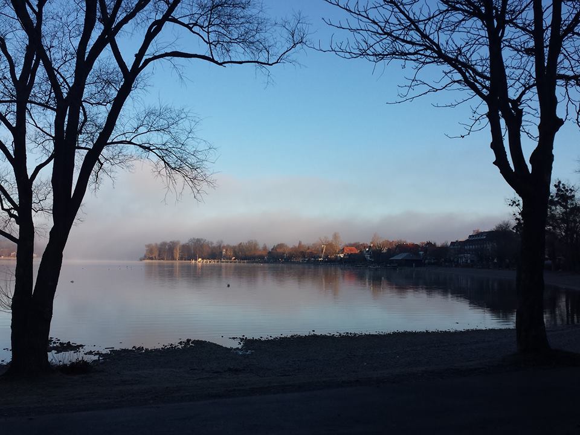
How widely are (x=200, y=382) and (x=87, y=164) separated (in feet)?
16.2

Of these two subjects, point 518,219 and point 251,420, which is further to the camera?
point 518,219

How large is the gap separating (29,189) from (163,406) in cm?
634

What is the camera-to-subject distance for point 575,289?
5319 cm

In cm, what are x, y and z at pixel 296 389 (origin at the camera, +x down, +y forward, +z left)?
(228, 681, -8)

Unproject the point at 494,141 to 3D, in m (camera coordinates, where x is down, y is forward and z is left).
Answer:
(-1.43, 9.73, -3.86)

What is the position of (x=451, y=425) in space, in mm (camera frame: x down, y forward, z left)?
(2130, 5297, -1659)

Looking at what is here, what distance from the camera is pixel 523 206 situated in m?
9.47

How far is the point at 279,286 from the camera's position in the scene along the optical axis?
5666 cm

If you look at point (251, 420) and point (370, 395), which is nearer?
point (251, 420)

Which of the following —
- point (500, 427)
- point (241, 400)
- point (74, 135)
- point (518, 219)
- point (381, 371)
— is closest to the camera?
point (500, 427)

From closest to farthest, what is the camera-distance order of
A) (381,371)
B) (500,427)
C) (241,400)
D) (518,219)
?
1. (500,427)
2. (241,400)
3. (381,371)
4. (518,219)

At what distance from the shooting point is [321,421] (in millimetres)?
5410

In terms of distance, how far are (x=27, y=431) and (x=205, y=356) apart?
1025cm

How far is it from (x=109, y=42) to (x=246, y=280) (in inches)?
2446

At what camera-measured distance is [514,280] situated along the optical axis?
247 feet

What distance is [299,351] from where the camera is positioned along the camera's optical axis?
1639cm

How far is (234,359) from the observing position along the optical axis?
569 inches

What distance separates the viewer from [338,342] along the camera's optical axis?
60.5 ft

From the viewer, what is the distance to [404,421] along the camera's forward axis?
5.41 metres

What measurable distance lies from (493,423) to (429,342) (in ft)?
40.0

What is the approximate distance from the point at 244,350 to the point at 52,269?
877 cm
